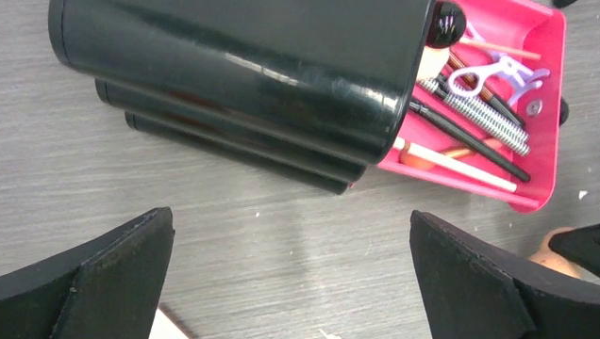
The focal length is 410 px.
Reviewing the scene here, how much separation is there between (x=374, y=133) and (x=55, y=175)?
301 mm

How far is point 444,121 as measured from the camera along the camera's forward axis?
0.32 meters

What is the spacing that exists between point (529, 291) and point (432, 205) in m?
0.32

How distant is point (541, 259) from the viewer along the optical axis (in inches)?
13.90

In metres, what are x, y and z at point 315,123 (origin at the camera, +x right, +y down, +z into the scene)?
(0.008, -0.024, 0.213)

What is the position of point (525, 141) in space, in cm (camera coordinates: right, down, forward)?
(18.7, -2.3, 33.9)

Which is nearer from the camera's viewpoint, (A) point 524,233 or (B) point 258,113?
(B) point 258,113

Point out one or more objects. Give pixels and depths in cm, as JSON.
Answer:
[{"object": "black chest", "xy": [256, 34], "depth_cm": 20.4}]

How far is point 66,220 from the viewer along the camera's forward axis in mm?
355

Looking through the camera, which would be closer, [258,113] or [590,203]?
[258,113]

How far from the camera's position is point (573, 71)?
42.5 cm

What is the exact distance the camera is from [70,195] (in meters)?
0.36

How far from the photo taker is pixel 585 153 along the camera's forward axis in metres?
0.41

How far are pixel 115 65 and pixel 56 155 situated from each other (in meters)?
0.20

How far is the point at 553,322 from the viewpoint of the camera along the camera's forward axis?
0.07 metres

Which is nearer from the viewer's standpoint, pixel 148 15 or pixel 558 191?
pixel 148 15

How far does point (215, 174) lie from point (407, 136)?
0.566ft

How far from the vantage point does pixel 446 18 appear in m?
0.24
